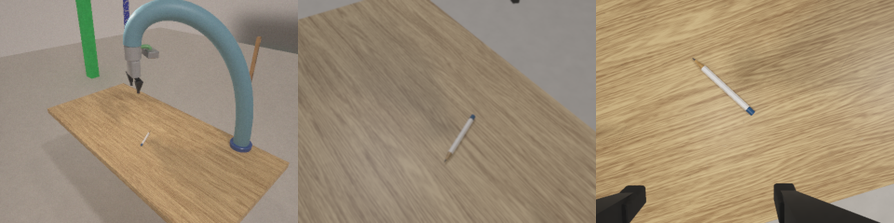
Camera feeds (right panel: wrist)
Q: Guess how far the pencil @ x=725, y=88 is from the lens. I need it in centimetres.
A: That's 37.8 centimetres.
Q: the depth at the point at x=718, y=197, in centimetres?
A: Depth: 40.3 centimetres.
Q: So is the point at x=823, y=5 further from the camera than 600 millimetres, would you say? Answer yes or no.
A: no
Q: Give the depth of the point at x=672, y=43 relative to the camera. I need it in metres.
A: Close to 0.383 metres.
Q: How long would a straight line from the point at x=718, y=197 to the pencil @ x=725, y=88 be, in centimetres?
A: 16.6 centimetres
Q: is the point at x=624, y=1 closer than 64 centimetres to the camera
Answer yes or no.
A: yes
